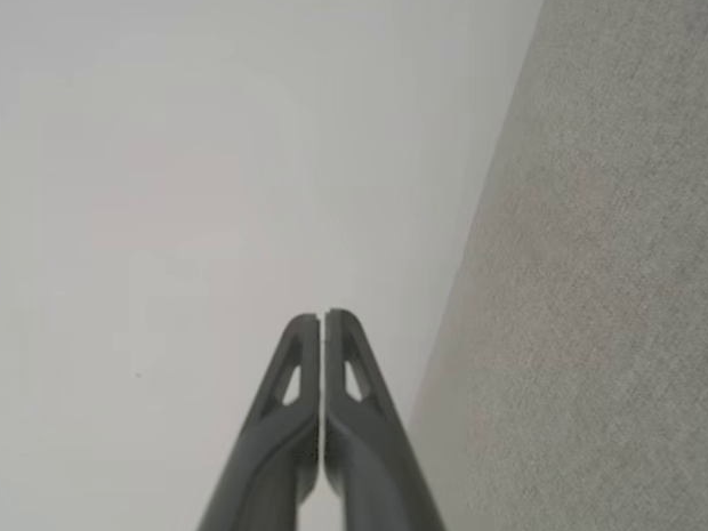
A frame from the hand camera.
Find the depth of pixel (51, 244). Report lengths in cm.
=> 54.7 cm
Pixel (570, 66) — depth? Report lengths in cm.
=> 29.2 cm
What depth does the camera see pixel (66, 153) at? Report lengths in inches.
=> 20.0 in
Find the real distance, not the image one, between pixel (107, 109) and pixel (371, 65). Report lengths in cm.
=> 24.8 cm
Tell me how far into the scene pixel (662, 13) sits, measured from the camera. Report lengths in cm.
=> 22.2 cm
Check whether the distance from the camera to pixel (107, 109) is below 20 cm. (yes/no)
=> No
